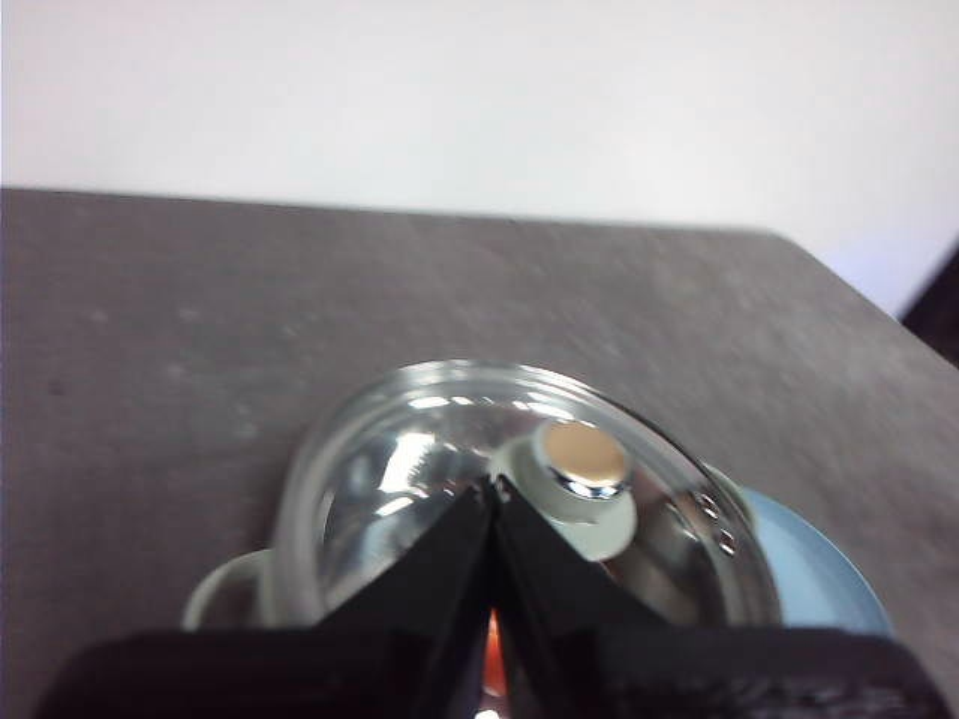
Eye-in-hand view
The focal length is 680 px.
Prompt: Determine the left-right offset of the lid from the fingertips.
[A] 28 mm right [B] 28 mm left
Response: [B] 28 mm left

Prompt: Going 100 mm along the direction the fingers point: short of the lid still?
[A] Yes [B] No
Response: [A] Yes

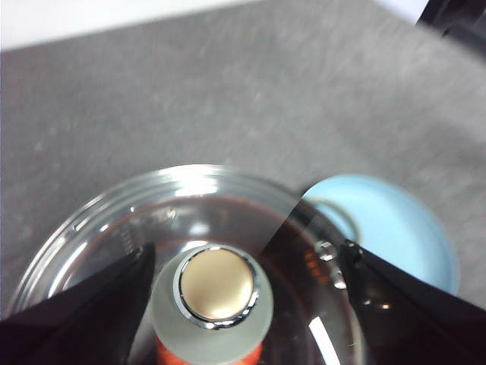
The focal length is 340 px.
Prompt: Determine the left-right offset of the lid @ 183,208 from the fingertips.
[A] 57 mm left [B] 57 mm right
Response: [A] 57 mm left

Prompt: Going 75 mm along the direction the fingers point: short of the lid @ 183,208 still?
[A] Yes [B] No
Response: [A] Yes

